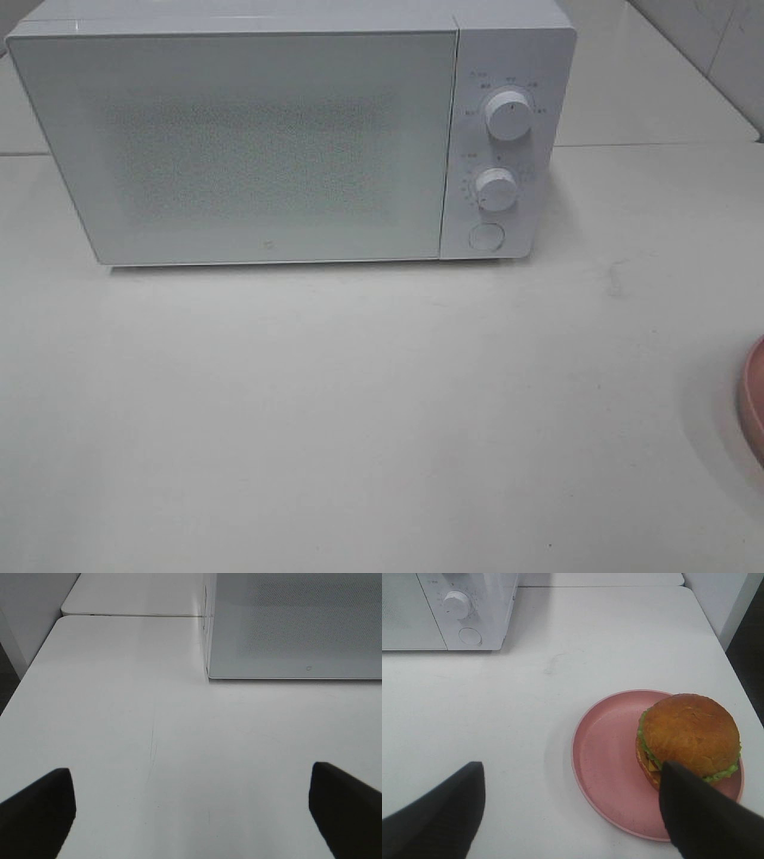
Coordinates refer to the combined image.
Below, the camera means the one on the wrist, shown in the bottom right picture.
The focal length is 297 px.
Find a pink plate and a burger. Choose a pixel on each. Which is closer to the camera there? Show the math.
Pink plate: at (605, 763), depth ≈ 38.0 cm
Burger: at (690, 737), depth ≈ 29.7 cm
Depths: 29.7 < 38.0
Closer to the camera: burger
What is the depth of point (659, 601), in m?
0.637
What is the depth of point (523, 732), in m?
0.423
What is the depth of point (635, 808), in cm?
34.4
